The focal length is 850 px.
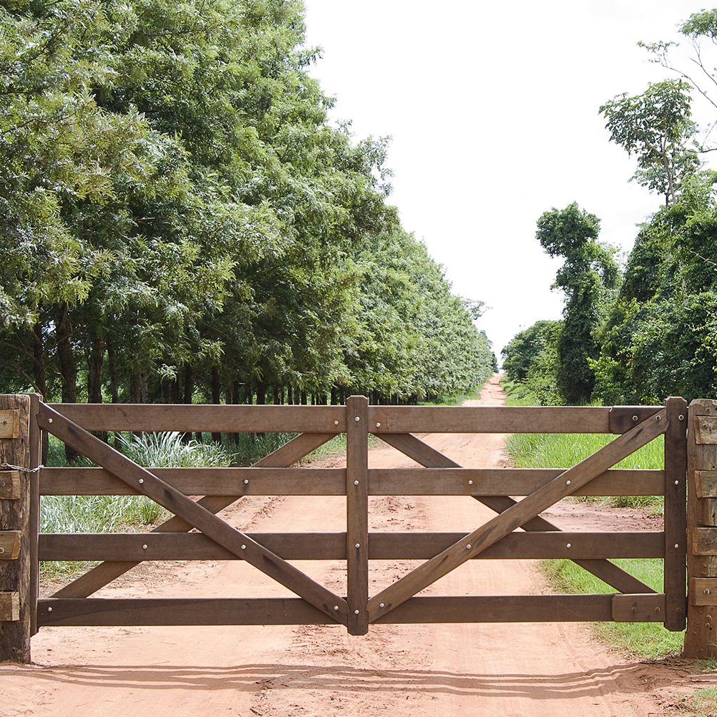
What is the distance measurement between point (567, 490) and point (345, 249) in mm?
23355

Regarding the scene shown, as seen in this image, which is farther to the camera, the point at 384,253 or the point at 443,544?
the point at 384,253

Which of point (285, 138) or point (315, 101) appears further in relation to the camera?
point (315, 101)

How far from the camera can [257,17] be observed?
2357 cm

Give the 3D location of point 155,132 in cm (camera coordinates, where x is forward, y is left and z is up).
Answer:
(1522, 363, 406)

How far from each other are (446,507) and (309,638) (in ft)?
25.1

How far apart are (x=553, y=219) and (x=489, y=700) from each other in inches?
1640

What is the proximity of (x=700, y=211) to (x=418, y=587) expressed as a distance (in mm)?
22486

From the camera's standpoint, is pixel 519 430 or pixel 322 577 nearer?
pixel 519 430

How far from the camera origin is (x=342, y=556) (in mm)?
5739

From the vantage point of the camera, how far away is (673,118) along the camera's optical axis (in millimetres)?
38345

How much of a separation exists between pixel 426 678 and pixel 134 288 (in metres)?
9.60

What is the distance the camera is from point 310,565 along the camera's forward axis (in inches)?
370

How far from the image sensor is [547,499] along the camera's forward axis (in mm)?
5719

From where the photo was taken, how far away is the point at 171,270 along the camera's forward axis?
47.8 ft

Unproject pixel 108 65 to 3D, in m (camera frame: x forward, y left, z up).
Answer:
(13.78, 4.06, 4.75)

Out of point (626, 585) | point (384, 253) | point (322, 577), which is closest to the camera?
point (626, 585)

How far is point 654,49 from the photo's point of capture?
134ft

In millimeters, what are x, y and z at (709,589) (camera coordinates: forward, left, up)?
(5769, -2382, -1566)

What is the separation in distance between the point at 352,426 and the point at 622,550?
2032 mm

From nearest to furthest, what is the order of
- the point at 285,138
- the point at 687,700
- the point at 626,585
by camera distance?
the point at 687,700 → the point at 626,585 → the point at 285,138

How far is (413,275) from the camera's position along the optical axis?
55.9m

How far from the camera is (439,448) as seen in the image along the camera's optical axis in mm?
28038
